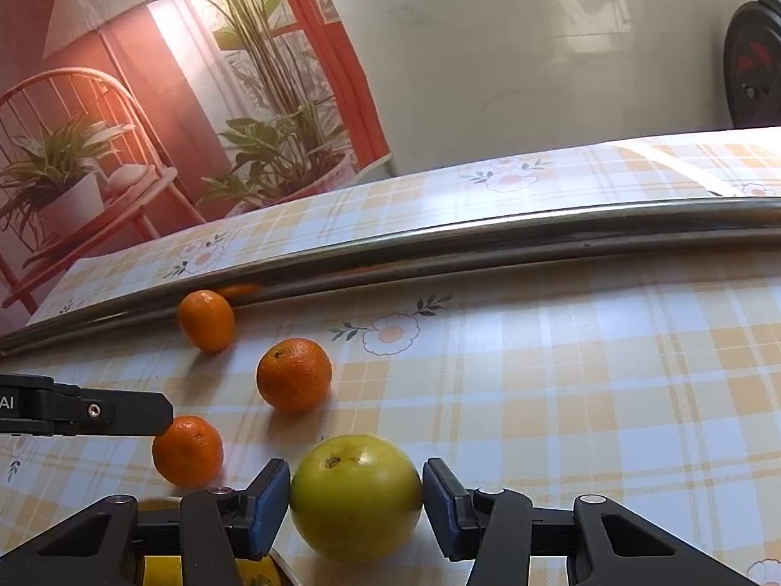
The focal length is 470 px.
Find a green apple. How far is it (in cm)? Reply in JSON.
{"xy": [354, 489], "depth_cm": 13.0}
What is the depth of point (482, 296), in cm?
24.2
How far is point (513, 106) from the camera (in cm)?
111.6
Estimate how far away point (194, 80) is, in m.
0.780
